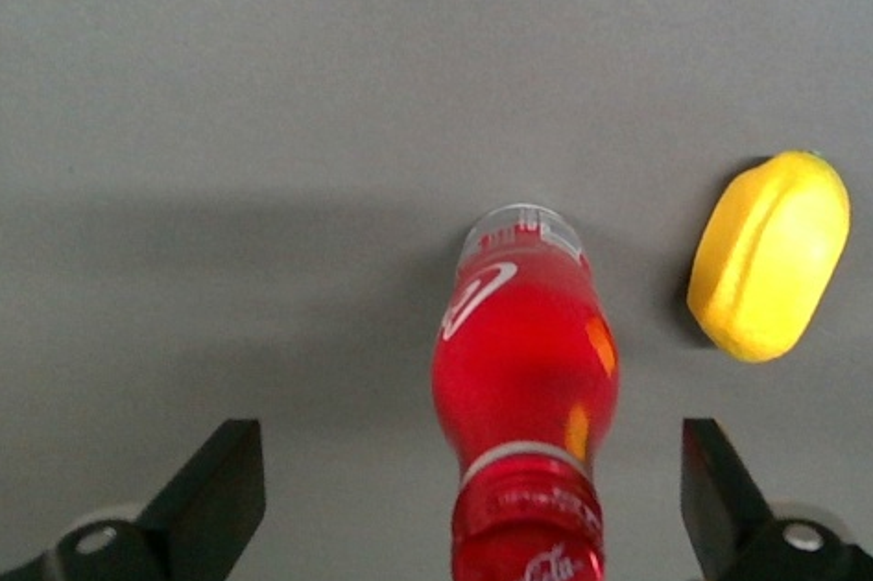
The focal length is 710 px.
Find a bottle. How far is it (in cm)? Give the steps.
Position in the image: (526, 362)
Endpoints: (440, 417), (611, 417)
Apparent span = 611 − 440 = 171 px
Real span ≈ 4.0 cm
Depth = focal length × real span ÷ apparent span = 710 × 4.0 ÷ 171 = 16.6 cm
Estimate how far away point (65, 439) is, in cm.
30.7
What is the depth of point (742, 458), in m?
0.314
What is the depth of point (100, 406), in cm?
30.4
